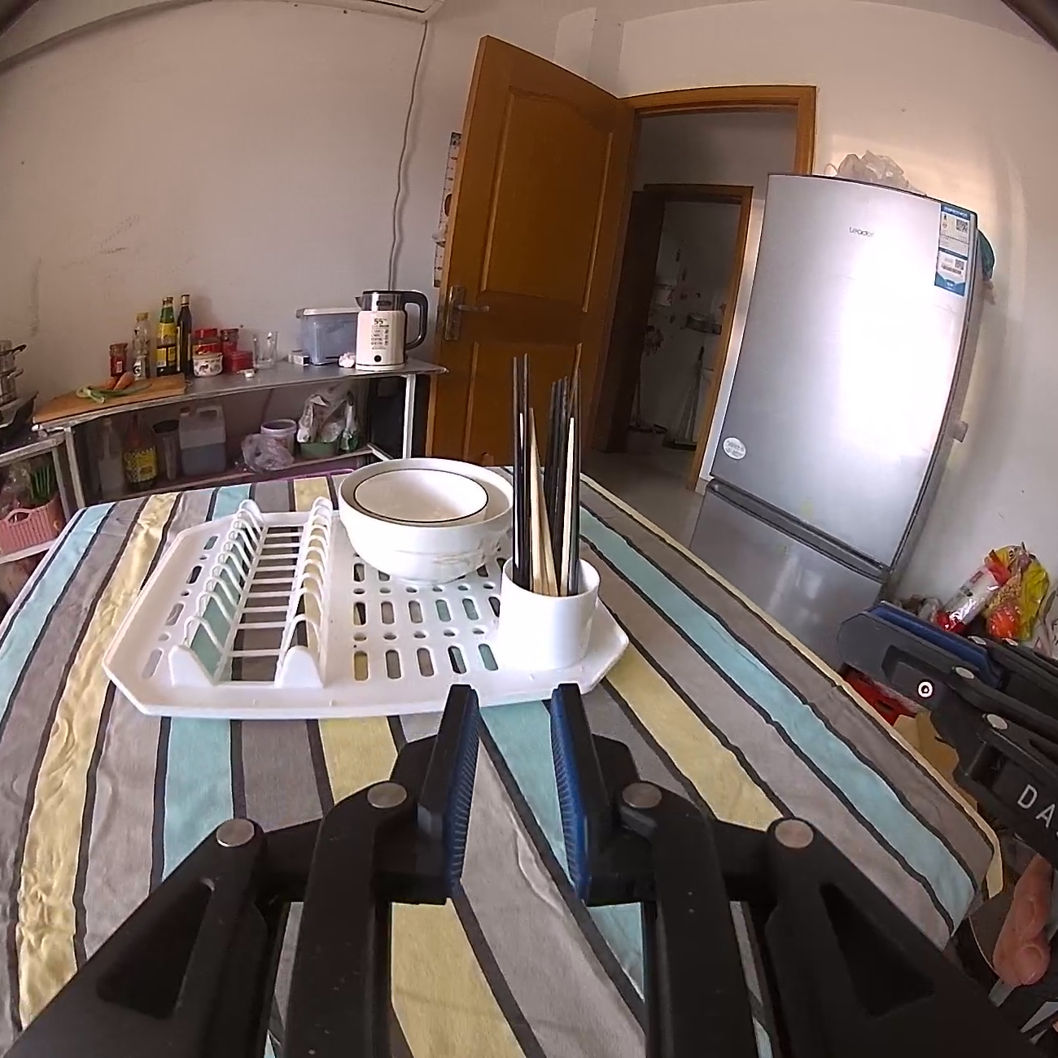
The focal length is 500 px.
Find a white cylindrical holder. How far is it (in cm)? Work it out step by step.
Pixel: (540, 630)
Edge pixels: (500, 608), (592, 621)
Size in pixels = sqrt((592 - 500)^2 + (621 - 608)^2) = 93 px
Real size: about 6.4 cm
Distance from the camera = focal length * real size / size in pixels = 500 * 6.4 / 93 = 34.4 cm
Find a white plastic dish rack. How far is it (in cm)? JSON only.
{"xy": [260, 615], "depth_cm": 36.3}
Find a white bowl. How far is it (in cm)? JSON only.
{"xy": [418, 548], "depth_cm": 37.6}
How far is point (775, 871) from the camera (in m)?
0.058
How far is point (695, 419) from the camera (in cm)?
370.2
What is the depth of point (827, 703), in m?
0.359
